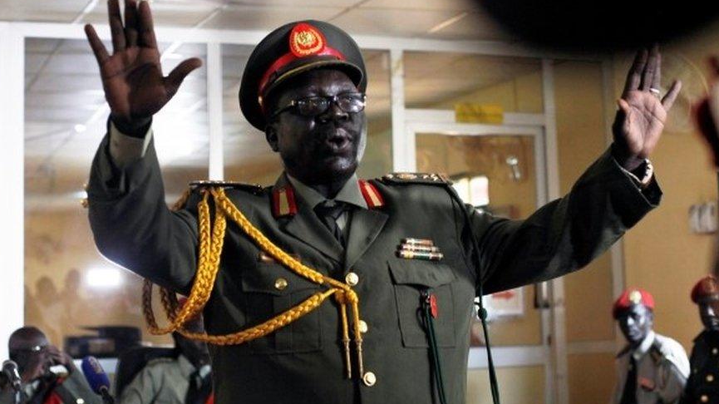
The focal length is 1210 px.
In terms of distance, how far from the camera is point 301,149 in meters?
1.74

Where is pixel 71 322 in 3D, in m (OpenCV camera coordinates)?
(-1.50, 0.62, 6.29)

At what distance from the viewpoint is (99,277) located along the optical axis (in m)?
6.43

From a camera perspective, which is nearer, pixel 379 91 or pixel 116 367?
pixel 116 367

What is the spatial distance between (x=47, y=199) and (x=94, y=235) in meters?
5.02

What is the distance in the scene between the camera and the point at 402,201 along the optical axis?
184 cm

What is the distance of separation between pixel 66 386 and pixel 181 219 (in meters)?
3.43

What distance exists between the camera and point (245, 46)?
21.6 feet

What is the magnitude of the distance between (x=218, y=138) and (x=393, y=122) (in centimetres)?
100

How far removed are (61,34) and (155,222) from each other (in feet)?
16.6

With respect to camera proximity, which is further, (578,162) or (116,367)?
(116,367)

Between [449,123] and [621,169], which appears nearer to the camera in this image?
[621,169]

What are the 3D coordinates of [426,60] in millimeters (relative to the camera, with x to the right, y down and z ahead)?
(379, -797, 6812)

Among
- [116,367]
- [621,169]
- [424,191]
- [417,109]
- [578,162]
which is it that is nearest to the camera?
[621,169]

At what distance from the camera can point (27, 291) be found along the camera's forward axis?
6.16m

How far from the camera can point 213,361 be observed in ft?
5.80

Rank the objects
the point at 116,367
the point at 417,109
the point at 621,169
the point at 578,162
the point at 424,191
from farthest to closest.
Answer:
the point at 417,109, the point at 116,367, the point at 578,162, the point at 424,191, the point at 621,169

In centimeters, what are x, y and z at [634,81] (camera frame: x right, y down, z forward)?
(25, -11, 109)

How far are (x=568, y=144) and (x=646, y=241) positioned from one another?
1.71 m

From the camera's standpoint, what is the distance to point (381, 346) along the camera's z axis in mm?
1666

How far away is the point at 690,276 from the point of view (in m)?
6.60

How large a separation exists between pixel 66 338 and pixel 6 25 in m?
1.64

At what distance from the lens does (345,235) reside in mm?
1772
